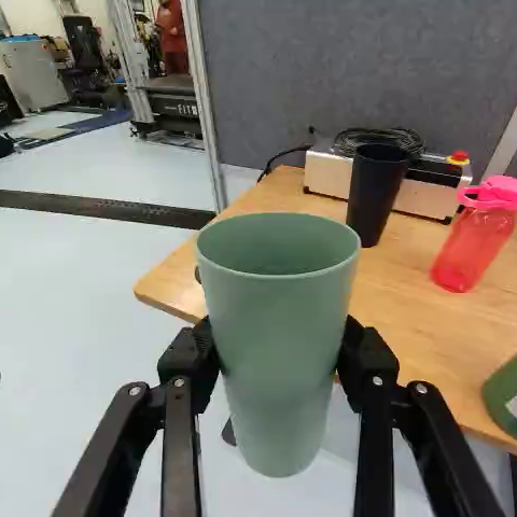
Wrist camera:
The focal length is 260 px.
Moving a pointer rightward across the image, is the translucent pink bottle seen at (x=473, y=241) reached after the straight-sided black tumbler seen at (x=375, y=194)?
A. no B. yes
B. yes
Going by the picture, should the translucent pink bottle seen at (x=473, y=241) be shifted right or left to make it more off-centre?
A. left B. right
B. right
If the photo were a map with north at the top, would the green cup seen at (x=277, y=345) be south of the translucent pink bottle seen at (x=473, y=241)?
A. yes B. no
A. yes
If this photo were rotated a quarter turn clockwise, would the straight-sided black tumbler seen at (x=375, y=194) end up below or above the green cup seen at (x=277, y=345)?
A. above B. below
B. below
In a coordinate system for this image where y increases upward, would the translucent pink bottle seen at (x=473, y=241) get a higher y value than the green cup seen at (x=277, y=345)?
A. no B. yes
B. yes
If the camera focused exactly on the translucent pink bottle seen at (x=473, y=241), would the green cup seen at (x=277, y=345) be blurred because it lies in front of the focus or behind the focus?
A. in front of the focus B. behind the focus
A. in front of the focus
